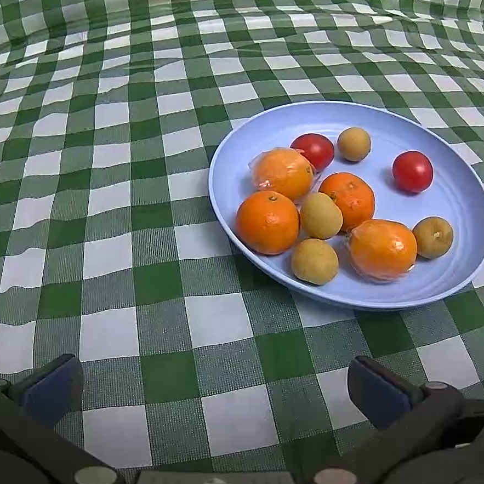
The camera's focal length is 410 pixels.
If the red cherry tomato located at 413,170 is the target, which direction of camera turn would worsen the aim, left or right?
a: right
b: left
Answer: b
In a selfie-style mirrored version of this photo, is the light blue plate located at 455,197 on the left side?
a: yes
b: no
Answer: a
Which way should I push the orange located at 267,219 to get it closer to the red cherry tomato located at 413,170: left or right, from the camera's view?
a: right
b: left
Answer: a
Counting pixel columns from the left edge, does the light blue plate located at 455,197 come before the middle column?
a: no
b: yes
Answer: a
